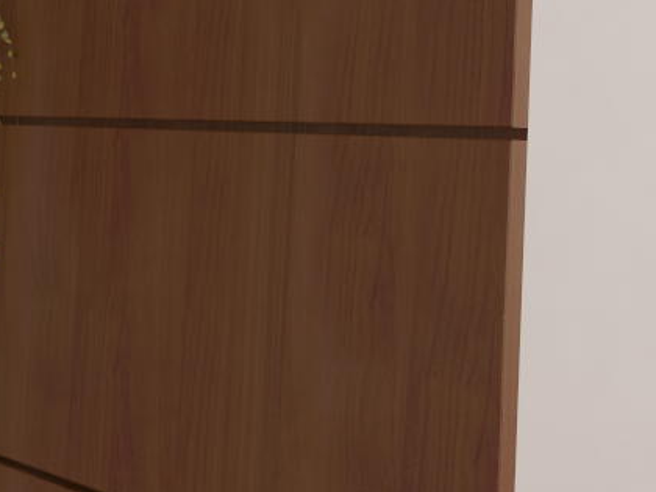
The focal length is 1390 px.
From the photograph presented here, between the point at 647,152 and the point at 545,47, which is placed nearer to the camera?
the point at 545,47

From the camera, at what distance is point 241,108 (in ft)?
4.38

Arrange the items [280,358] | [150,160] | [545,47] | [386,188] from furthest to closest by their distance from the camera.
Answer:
[150,160], [280,358], [386,188], [545,47]

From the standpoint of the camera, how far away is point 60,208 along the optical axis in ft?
5.13

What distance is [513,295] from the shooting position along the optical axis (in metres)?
1.11

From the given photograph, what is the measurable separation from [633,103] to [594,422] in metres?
0.28

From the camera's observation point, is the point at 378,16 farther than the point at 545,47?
Yes

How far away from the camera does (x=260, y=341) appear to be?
1.32m

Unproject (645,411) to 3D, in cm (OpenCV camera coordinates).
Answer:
(28, 15, 126)

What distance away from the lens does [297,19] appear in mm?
1274

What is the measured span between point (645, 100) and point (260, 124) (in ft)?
1.21

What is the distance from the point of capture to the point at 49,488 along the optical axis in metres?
1.59

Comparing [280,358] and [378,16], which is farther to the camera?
[280,358]

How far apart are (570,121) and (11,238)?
76 cm

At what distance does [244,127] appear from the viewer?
136cm

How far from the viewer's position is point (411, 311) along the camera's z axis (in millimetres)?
1180

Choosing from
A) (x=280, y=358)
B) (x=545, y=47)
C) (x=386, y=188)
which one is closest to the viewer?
(x=545, y=47)

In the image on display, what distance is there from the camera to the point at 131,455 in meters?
1.47

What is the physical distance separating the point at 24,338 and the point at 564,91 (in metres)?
0.76

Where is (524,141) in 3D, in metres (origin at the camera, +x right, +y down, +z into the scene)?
(0.16, -0.08, 1.11)

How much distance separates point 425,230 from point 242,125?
28 centimetres

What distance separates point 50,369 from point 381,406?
518 mm

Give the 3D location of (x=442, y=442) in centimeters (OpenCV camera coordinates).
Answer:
(9, 16, 116)
